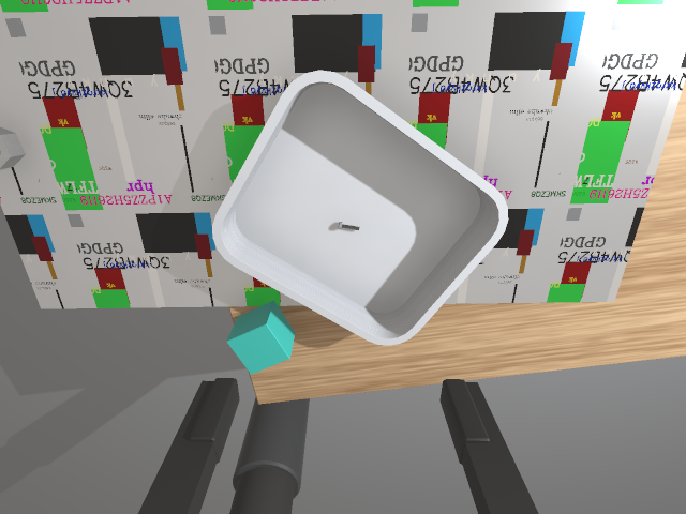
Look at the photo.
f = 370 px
For this image, determine the depth of the block at pixel 262,337. -> 36.5 cm.
Find the real distance, not the image one, between pixel 120,376 and the block at pixel 262,337. -> 128.0 cm.
What is the distance between the camera and pixel 610,76? -> 31.6 cm.
I'd like the distance from the camera to the bolt at pixel 347,226. -> 36.0 cm.
Say the depth of the tray at pixel 367,192. -> 35.2 cm.
